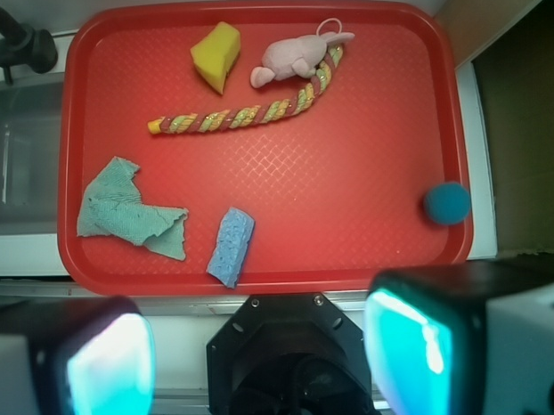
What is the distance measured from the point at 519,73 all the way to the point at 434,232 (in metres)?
0.181

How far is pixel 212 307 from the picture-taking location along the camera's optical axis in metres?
0.287

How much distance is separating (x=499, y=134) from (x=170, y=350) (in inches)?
16.23

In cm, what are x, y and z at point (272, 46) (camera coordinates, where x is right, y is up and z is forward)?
(-0.4, 15.6, 28.2)

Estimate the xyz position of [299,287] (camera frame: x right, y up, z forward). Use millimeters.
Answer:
(22, -77, 284)

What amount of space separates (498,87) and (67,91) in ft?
1.504

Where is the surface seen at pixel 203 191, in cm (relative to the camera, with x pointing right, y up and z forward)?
(-7.4, 1.7, 29.5)

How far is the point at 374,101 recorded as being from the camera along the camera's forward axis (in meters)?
0.315

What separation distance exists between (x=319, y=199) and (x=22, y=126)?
33.4 centimetres

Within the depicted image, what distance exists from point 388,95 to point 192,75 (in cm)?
21.1

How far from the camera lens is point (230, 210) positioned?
28.2 centimetres

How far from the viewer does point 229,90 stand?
1.002 feet

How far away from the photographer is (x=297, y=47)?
11.00 inches

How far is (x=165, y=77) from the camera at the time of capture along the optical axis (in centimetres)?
30.2

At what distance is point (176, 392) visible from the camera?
0.911 feet

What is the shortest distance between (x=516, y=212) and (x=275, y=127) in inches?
10.36

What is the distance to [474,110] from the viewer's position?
0.328 metres

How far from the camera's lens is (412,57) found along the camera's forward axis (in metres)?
0.323
